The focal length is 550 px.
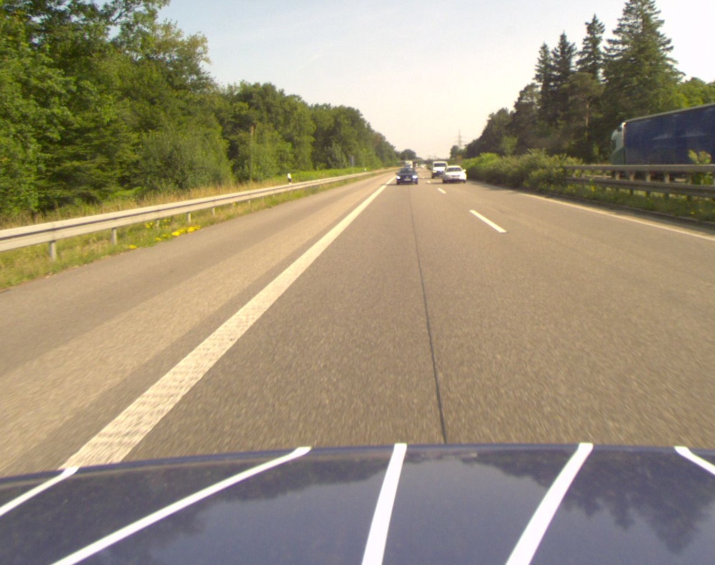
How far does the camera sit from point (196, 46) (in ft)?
180

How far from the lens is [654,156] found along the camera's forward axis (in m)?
29.3

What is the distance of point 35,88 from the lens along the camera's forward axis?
1555 cm

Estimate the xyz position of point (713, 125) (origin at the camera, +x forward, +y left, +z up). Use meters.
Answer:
(23.17, -16.46, 7.13)

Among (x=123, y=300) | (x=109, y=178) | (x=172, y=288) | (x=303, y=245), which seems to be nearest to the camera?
(x=123, y=300)

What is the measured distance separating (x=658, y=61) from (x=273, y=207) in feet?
241

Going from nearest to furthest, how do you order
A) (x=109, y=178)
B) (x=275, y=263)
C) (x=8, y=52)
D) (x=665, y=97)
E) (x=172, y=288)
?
(x=172, y=288), (x=275, y=263), (x=8, y=52), (x=109, y=178), (x=665, y=97)

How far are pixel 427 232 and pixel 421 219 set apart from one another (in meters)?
2.82

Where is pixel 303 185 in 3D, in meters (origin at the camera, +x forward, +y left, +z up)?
(31.61, 3.06, 5.72)

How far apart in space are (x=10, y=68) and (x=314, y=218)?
9450 millimetres

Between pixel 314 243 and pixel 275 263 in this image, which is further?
pixel 314 243

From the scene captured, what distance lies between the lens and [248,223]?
1745cm

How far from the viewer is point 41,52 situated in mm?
19780

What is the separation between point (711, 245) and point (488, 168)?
117ft

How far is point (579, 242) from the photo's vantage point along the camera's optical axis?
1085cm

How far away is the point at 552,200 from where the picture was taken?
71.5 ft

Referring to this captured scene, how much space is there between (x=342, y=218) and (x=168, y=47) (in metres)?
45.5

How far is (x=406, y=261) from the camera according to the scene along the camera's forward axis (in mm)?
9532

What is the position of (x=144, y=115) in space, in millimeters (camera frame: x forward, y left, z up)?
(49115, 19188, 15121)

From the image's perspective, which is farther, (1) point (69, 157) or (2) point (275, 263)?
(1) point (69, 157)

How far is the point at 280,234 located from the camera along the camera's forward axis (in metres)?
14.1

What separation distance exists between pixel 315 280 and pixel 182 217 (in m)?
7.73

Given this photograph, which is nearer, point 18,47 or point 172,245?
point 172,245
